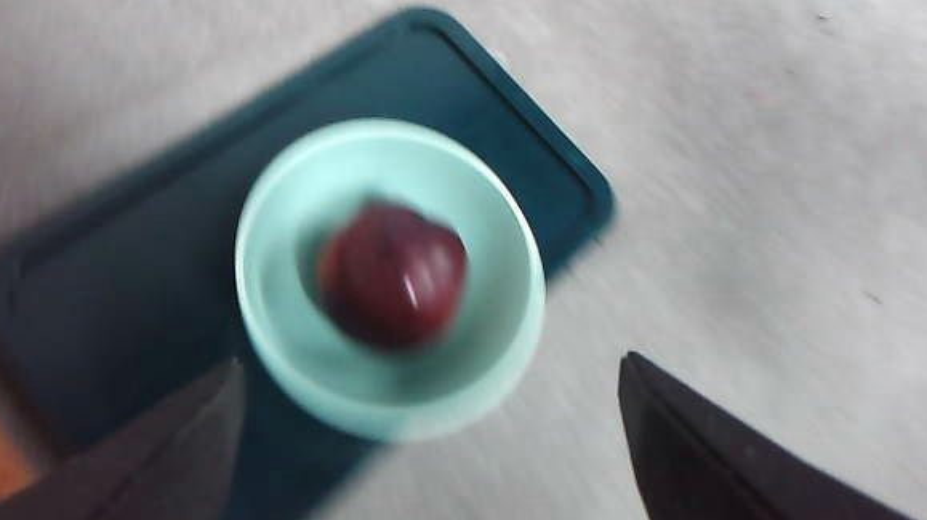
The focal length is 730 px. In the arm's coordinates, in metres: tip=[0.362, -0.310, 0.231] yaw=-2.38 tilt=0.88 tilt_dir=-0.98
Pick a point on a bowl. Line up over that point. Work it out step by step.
Bowl: at (375, 394)
Going straight down, the gripper lands at: (336, 513)
Error right in the picture ≈ 0.011 m
Error up in the picture ≈ 0.043 m
Picture right, in the arm's axes = (cos(yaw), sin(yaw)) = (cos(-2.38), sin(-2.38)) = (-0.724, -0.690)
Picture up, in the arm's axes = (-sin(yaw), cos(yaw)) = (0.690, -0.724)
Move = error right × picture right + error up × picture up = 0.011 × (-0.724, -0.690) + 0.043 × (0.690, -0.724) = (0.022, -0.039) m
New position = tip + move = (0.362, -0.310) + (0.022, -0.039) = (0.384, -0.349) m
Length of the move = √(0.022² + (-0.039)²) = 0.045 m
Lined up before moving (within 0.02 m)? 0.045 ≥ 0.02, so no
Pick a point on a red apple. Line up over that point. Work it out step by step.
Red apple: at (393, 269)
Going straight down, the gripper lands at: (336, 513)
Error right in the picture ≈ 0.011 m
Error up in the picture ≈ 0.081 m
Picture right, in the arm's axes = (cos(yaw), sin(yaw)) = (cos(-2.38), sin(-2.38)) = (-0.724, -0.690)
Picture up, in the arm's axes = (-sin(yaw), cos(yaw)) = (0.690, -0.724)
Move = error right × picture right + error up × picture up = 0.011 × (-0.724, -0.690) + 0.081 × (0.690, -0.724) = (0.048, -0.066) m
New position = tip + move = (0.362, -0.310) + (0.048, -0.066) = (0.410, -0.376) m
Length of the move = √(0.048² + (-0.066)²) = 0.082 m
Lined up before moving (within 0.02 m)? 0.082 ≥ 0.02, so no
